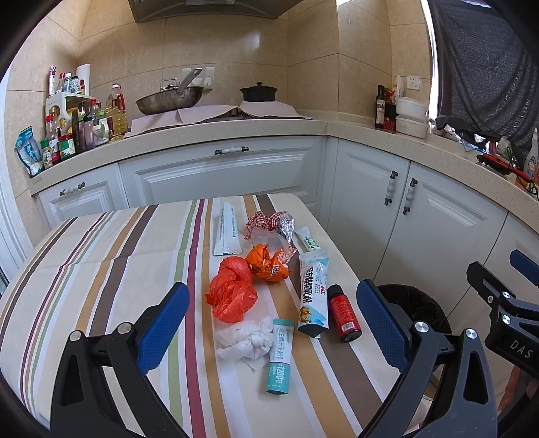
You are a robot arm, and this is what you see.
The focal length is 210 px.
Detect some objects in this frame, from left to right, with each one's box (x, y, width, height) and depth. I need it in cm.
cooking oil bottle: [105, 83, 23, 58]; 60.8 cm
orange plastic wrapper: [205, 256, 52, 67]; 20.1 cm
white crumpled tissue: [215, 316, 59, 55]; 16.4 cm
black cooking pot: [240, 82, 38, 20]; 82.7 cm
orange plastic wrapper: [245, 244, 45, 38]; 24.6 cm
white blue squeeze tube: [266, 319, 28, 76]; 17.0 cm
red bottle: [327, 285, 35, 57]; 17.9 cm
black trash bin: [378, 284, 74, 50]; 43.0 cm
white plastic container: [396, 115, 32, 23]; 74.1 cm
white plastic container: [396, 97, 32, 26]; 70.4 cm

